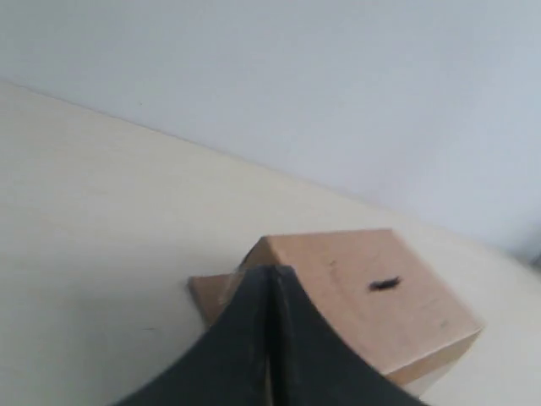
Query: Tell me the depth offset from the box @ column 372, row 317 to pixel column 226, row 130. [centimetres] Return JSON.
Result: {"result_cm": 37.3}
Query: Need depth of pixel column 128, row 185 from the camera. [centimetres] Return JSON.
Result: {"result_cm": 50.1}
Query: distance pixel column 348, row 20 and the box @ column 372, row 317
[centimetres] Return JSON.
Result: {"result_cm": 45.2}
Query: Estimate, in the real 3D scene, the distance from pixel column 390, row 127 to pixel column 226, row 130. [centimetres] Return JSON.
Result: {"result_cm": 27.8}
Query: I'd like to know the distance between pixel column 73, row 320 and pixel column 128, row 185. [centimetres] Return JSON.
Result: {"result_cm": 20.8}
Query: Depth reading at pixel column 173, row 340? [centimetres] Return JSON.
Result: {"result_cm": 34.5}
